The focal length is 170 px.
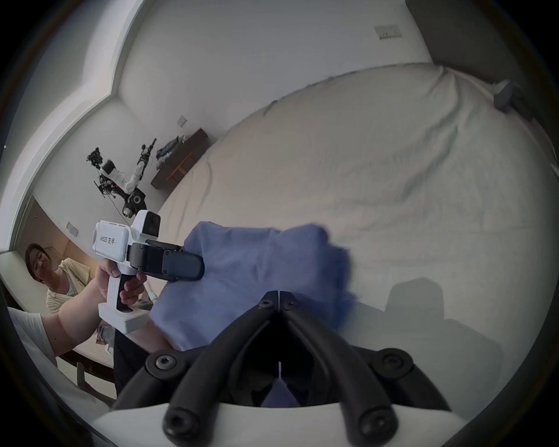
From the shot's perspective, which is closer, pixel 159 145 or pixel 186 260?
pixel 186 260

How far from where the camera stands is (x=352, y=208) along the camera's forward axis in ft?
0.591

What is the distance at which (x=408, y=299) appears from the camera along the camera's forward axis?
3.86 inches

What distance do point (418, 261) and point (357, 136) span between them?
0.244 meters

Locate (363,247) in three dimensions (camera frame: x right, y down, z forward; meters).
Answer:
(0.083, 0.023, 0.148)

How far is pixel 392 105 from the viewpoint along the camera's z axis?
262 mm

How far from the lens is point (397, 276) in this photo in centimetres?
11.4

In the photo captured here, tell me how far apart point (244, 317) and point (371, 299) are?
0.106 meters

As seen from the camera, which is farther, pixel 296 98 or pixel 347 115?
pixel 296 98

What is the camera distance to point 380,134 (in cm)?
22.6

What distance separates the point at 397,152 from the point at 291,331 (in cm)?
25.5

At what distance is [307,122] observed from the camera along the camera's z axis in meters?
0.437

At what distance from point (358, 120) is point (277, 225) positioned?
0.973ft

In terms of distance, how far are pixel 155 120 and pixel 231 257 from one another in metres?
2.570

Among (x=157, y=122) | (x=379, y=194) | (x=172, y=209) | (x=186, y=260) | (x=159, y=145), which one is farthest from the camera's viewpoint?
(x=159, y=145)

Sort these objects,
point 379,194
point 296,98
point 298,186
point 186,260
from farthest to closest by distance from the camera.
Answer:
point 296,98 > point 298,186 > point 186,260 > point 379,194

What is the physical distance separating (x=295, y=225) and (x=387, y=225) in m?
0.113

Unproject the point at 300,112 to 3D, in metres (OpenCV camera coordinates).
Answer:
(0.082, -0.436, 0.548)

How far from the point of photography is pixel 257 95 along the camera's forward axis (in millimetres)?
1126

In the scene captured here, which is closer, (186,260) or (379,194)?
(379,194)

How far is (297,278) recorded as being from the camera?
0.453 ft

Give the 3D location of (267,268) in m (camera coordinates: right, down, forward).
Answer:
(-0.012, 0.044, 0.161)

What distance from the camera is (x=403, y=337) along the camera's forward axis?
0.275ft
